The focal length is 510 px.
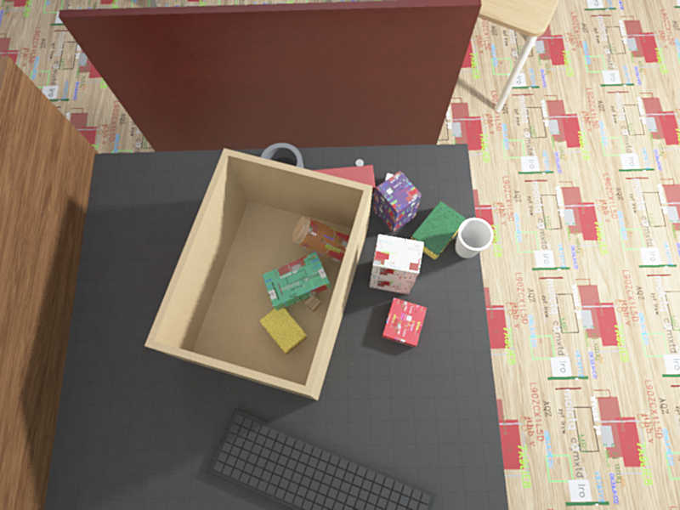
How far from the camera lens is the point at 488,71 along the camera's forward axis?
2163 millimetres

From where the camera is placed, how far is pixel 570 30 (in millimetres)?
2224

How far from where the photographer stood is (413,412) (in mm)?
1050

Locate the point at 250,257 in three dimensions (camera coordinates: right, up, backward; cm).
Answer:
(-20.4, -0.5, -115.6)

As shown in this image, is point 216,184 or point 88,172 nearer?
point 216,184

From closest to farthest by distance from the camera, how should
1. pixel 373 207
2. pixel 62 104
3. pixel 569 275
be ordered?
pixel 373 207 < pixel 569 275 < pixel 62 104

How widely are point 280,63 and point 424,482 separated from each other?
3.391 ft

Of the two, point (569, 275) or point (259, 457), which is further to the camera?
point (569, 275)

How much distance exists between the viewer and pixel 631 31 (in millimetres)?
2218

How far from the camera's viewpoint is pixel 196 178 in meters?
1.222

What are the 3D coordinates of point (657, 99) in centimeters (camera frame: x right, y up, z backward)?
(131.5, 64.6, -211.0)

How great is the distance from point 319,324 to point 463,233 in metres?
0.379

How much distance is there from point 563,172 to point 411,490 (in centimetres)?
149.0

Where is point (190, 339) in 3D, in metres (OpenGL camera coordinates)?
(-0.311, -0.176, -1.062)

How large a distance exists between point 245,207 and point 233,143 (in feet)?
1.823

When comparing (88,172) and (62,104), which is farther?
(62,104)

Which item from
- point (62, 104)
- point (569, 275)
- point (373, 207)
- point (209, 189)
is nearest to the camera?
point (209, 189)

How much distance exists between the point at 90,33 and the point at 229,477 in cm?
103.6

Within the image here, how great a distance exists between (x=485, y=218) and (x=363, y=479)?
123.2 cm

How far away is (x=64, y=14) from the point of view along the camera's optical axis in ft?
3.731

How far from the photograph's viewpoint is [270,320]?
1083 millimetres

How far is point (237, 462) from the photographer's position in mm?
1009

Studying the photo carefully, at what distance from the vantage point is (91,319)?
1120 millimetres
